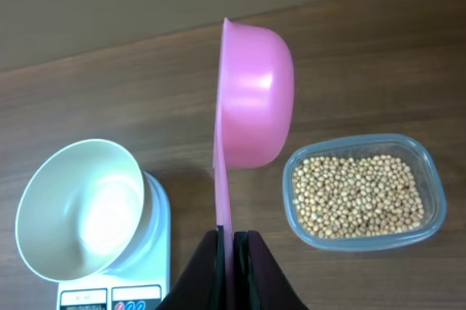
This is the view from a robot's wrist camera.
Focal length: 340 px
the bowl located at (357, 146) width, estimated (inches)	6.3
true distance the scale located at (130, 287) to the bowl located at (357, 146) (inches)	12.8
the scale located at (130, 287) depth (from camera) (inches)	16.3
